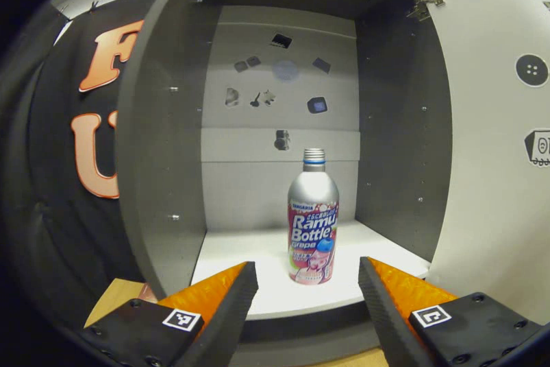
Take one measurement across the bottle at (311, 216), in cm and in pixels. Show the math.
True size ≈ 5.7 cm
Opposite edges: (288, 216), (338, 216)
Size in pixels = 338 - 288 = 50 px
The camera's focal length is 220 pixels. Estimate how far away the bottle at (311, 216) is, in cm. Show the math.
Distance from the camera = focal length * true size / size in pixels = 220 * 5.7 / 50 = 25.1 cm
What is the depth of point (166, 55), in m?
0.163
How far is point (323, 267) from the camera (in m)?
0.250
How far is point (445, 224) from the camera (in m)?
0.249
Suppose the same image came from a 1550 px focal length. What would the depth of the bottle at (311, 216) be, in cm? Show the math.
Distance from the camera = focal length * true size / size in pixels = 1550 * 5.7 / 50 = 176.7 cm
